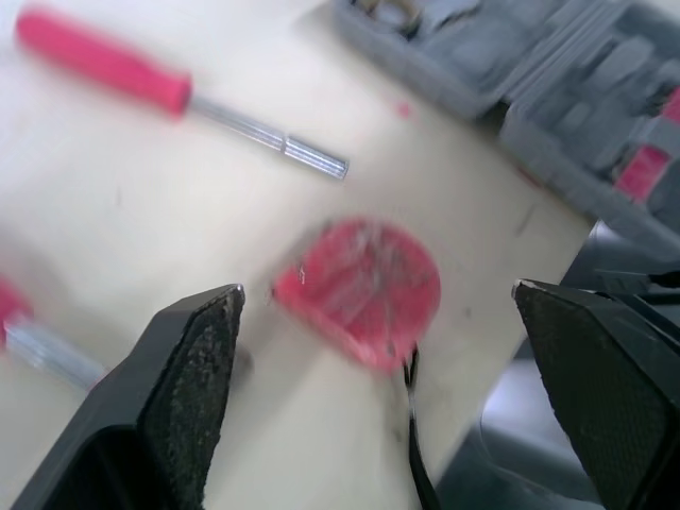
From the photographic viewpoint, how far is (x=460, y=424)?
6.02 inches

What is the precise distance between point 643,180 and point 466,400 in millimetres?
147

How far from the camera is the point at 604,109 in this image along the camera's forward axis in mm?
232

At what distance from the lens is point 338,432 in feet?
0.471

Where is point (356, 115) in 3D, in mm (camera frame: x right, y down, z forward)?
(6, -73, 211)

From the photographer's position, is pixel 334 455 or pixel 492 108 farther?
pixel 492 108

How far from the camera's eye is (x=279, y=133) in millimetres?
198

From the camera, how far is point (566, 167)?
203 mm

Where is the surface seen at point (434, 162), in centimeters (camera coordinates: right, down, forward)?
(4.4, -4.8, 20.7)

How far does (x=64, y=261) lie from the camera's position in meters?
0.152

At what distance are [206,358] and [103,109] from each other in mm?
159

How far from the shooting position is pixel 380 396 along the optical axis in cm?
15.2

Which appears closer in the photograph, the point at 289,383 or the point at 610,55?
the point at 289,383

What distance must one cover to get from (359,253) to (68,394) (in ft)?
0.369

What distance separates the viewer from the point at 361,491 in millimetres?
137

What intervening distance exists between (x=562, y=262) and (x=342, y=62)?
15.5cm

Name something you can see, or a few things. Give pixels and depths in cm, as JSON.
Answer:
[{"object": "tape measure", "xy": [361, 289], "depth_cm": 16.0}]

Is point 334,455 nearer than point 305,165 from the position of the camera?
Yes
